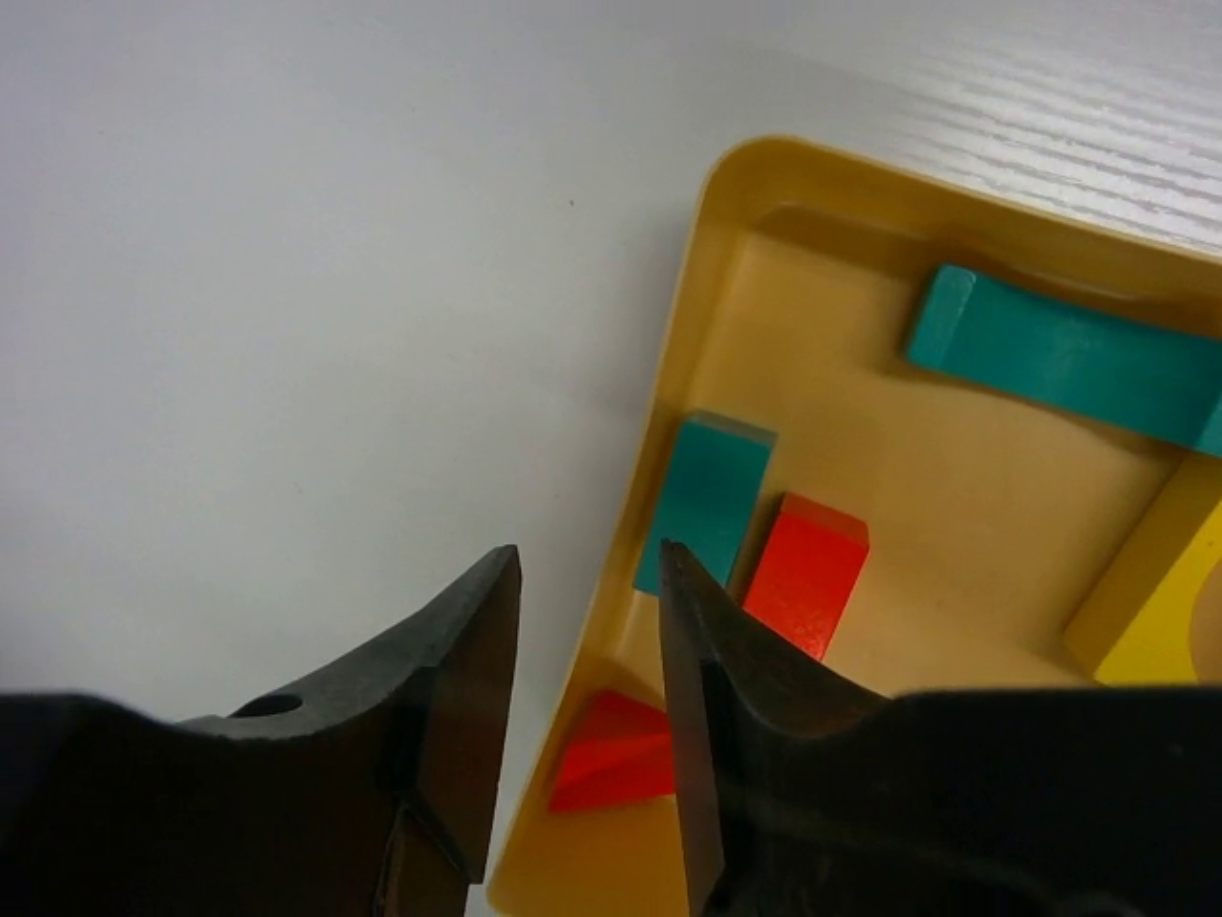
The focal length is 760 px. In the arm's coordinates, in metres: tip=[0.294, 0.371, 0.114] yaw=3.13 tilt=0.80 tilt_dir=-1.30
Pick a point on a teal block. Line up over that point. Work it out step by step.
Teal block: pixel (707, 503)
Going straight down, the gripper lands at: (658, 509)
Error right in the image ≈ 0.014 m
Error up in the image ≈ 0.002 m
Image right, in the arm's axes = (cos(yaw), sin(yaw)) = (cos(3.13), sin(3.13)) = (-1.000, 0.012)
Image up, in the arm's axes = (-sin(yaw), cos(yaw)) = (-0.012, -1.000)
Move = error right × image right + error up × image up = 0.014 × (-1.000, 0.012) + 0.002 × (-0.012, -1.000) = (-0.014, -0.002) m
Goal = tip + move = (0.294, 0.371) + (-0.014, -0.002) = (0.280, 0.369) m
Length of the move = √((-0.014)² + (-0.002)²) = 0.014 m
Lined up already (within 0.02 m)? 0.014 < 0.02, so yes
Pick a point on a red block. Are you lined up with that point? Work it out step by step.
Red block: pixel (808, 574)
Going straight down, the gripper lands at: (658, 509)
Error right in the image ≈ 0.040 m
Error up in the image ≈ -0.017 m
Image right, in the arm's axes = (cos(yaw), sin(yaw)) = (cos(3.13), sin(3.13)) = (-1.000, 0.012)
Image up, in the arm's axes = (-sin(yaw), cos(yaw)) = (-0.012, -1.000)
Move = error right × image right + error up × image up = 0.040 × (-1.000, 0.012) + (-0.017) × (-0.012, -1.000) = (-0.040, 0.017) m
Goal = tip + move = (0.294, 0.371) + (-0.040, 0.017) = (0.254, 0.388) m
Length of the move = √((-0.040)² + 0.017²) = 0.043 m
Lined up (within 0.02 m)? 0.043 ≥ 0.02, so no
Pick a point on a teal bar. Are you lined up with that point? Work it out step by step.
Teal bar: pixel (1058, 352)
Going straight down, the gripper lands at: (658, 509)
Error right in the image ≈ 0.099 m
Error up in the image ≈ 0.040 m
Image right, in the arm's axes = (cos(yaw), sin(yaw)) = (cos(3.13), sin(3.13)) = (-1.000, 0.012)
Image up, in the arm's axes = (-sin(yaw), cos(yaw)) = (-0.012, -1.000)
Move = error right × image right + error up × image up = 0.099 × (-1.000, 0.012) + 0.040 × (-0.012, -1.000) = (-0.099, -0.039) m
Goal = tip + move = (0.294, 0.371) + (-0.099, -0.039) = (0.195, 0.332) m
Length of the move = √((-0.099)² + (-0.039)²) = 0.106 m
Lined up (within 0.02 m)? 0.106 ≥ 0.02, so no
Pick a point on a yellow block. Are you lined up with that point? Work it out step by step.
Yellow block: pixel (1163, 593)
Going straight down, the gripper lands at: (658, 509)
Error right in the image ≈ 0.122 m
Error up in the image ≈ -0.017 m
Image right, in the arm's axes = (cos(yaw), sin(yaw)) = (cos(3.13), sin(3.13)) = (-1.000, 0.012)
Image up, in the arm's axes = (-sin(yaw), cos(yaw)) = (-0.012, -1.000)
Move = error right × image right + error up × image up = 0.122 × (-1.000, 0.012) + (-0.017) × (-0.012, -1.000) = (-0.122, 0.018) m
Goal = tip + move = (0.294, 0.371) + (-0.122, 0.018) = (0.172, 0.389) m
Length of the move = √((-0.122)² + 0.018²) = 0.123 m
Lined up (within 0.02 m)? 0.123 ≥ 0.02, so no
